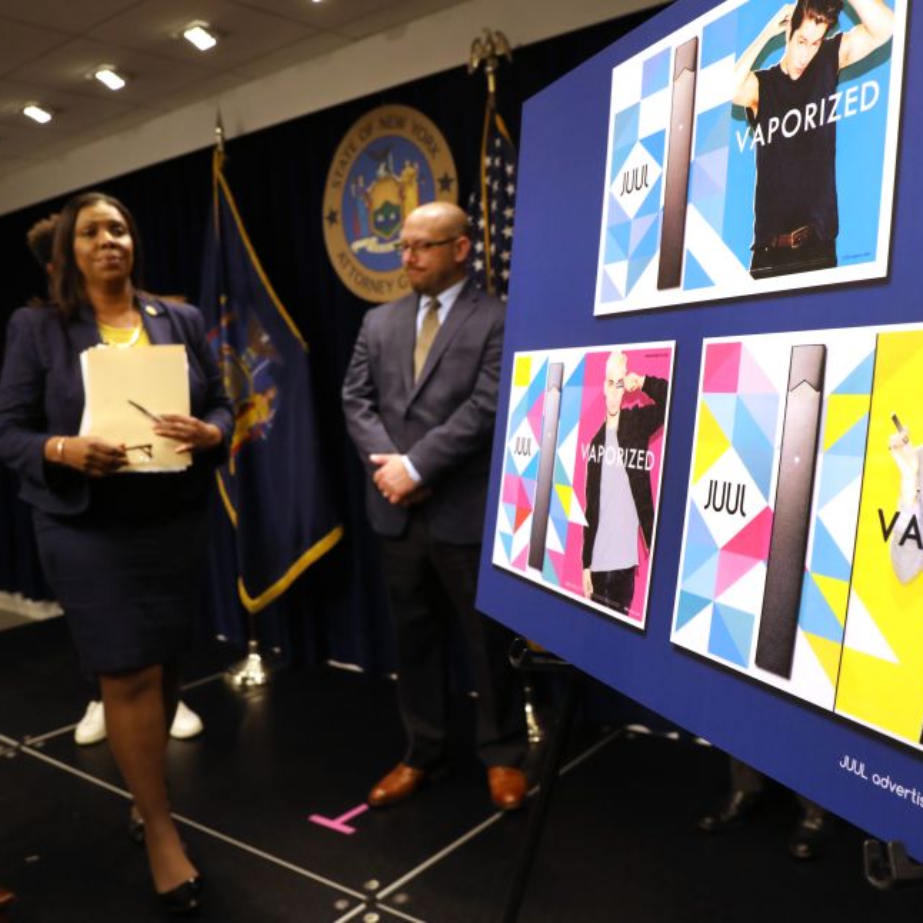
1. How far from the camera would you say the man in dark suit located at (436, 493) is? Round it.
The man in dark suit located at (436, 493) sits about 9 feet away.
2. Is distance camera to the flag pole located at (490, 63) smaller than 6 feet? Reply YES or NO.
NO
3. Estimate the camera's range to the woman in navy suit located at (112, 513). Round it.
8 feet from the camera.
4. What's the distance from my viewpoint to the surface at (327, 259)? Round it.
Around 14 feet.
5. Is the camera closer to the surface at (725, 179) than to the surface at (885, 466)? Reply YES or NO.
NO
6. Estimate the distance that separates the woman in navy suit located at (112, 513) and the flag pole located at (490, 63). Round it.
Estimated: 6 feet.
